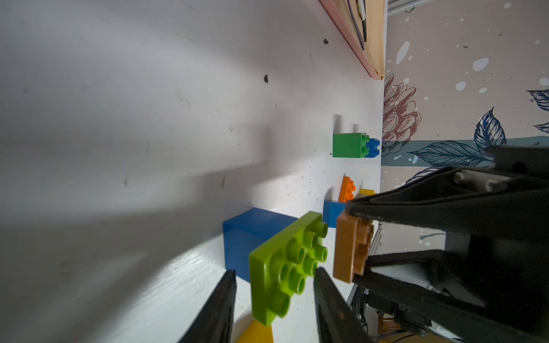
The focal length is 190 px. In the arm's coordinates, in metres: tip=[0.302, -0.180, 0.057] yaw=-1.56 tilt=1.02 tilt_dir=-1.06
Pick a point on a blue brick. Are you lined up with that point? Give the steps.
Blue brick: pixel (249, 235)
Spot straight below the gripper: (273, 276)
Error right in the picture ~ 0.007 m (measured in the arm's xy plane; from this camera angle, the point appears left of the landing spot)
Error up in the picture ~ 0.012 m
Picture right, in the arm's axes = (cos(yaw), sin(yaw)) = (cos(-1.56), sin(-1.56)) = (0.011, -1.000)
Picture up, in the arm's axes = (-sin(yaw), cos(yaw)) = (1.000, 0.011)
Move = error right * picture right + error up * picture up = 0.007 * (0.011, -1.000) + 0.012 * (1.000, 0.011) = (0.012, -0.007) m
Goal = tip + move = (0.302, -0.180) + (0.012, -0.007) = (0.314, -0.187) m
Length of the move = sqrt(0.012**2 + (-0.007)**2) = 0.014 m
Lined up (within 0.02 m)? 0.014 < 0.02, so yes
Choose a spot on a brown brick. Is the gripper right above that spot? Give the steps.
Brown brick: pixel (352, 249)
Spot straight below the gripper: (273, 276)
Error right in the picture ~ 0.033 m
Error up in the picture ~ 0.008 m
Picture right, in the arm's axes = (cos(yaw), sin(yaw)) = (cos(-1.56), sin(-1.56)) = (0.011, -1.000)
Picture up, in the arm's axes = (-sin(yaw), cos(yaw)) = (1.000, 0.011)
Move = error right * picture right + error up * picture up = 0.033 * (0.011, -1.000) + 0.008 * (1.000, 0.011) = (0.008, -0.033) m
Goal = tip + move = (0.302, -0.180) + (0.008, -0.033) = (0.310, -0.213) m
Length of the move = sqrt(0.008**2 + (-0.033)**2) = 0.034 m
Lined up (within 0.02 m)? 0.034 >= 0.02, so no
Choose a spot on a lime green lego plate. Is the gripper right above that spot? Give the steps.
Lime green lego plate: pixel (285, 267)
Spot straight below the gripper: (273, 276)
Error right in the picture ~ -0.001 m
Error up in the picture ~ 0.006 m
Picture right, in the arm's axes = (cos(yaw), sin(yaw)) = (cos(-1.56), sin(-1.56)) = (0.011, -1.000)
Picture up, in the arm's axes = (-sin(yaw), cos(yaw)) = (1.000, 0.011)
Move = error right * picture right + error up * picture up = -0.001 * (0.011, -1.000) + 0.006 * (1.000, 0.011) = (0.006, 0.001) m
Goal = tip + move = (0.302, -0.180) + (0.006, 0.001) = (0.308, -0.179) m
Length of the move = sqrt(0.006**2 + 0.001**2) = 0.006 m
Lined up (within 0.02 m)? 0.006 < 0.02, so yes
